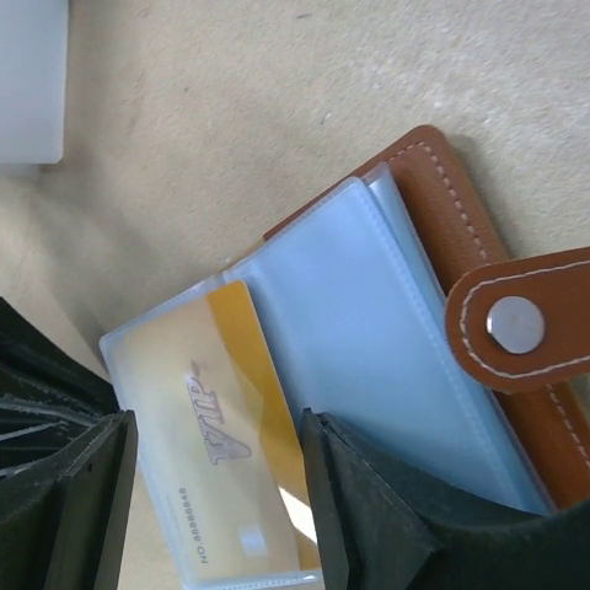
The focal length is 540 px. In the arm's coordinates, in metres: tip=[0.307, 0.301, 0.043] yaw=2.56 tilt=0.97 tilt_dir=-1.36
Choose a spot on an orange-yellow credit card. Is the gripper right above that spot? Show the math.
Orange-yellow credit card: at (220, 413)
Spot straight below the gripper: (244, 388)
Error right in the picture ≈ -0.008 m
Error up in the picture ≈ -0.009 m
Picture right, in the arm's axes = (cos(yaw), sin(yaw)) = (cos(2.56), sin(2.56)) = (-0.836, 0.549)
Picture up, in the arm's axes = (-sin(yaw), cos(yaw)) = (-0.549, -0.836)
Move = error right × picture right + error up × picture up = -0.008 × (-0.836, 0.549) + (-0.009) × (-0.549, -0.836) = (0.012, 0.003) m
Target = tip + move = (0.307, 0.301) + (0.012, 0.003) = (0.319, 0.304) m
Length of the move = √(0.012² + 0.003²) = 0.012 m
Lined up (within 0.02 m)? 0.012 < 0.02, so yes
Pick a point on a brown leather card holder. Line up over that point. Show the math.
Brown leather card holder: at (424, 157)
Spot straight below the gripper: (244, 388)
Error right in the picture ≈ 0.046 m
Error up in the picture ≈ 0.063 m
Picture right, in the arm's axes = (cos(yaw), sin(yaw)) = (cos(2.56), sin(2.56)) = (-0.836, 0.549)
Picture up, in the arm's axes = (-sin(yaw), cos(yaw)) = (-0.549, -0.836)
Move = error right × picture right + error up × picture up = 0.046 × (-0.836, 0.549) + 0.063 × (-0.549, -0.836) = (-0.073, -0.027) m
Target = tip + move = (0.307, 0.301) + (-0.073, -0.027) = (0.234, 0.274) m
Length of the move = √((-0.073)² + (-0.027)²) = 0.078 m
Lined up already (within 0.02 m)? 0.078 ≥ 0.02, so no
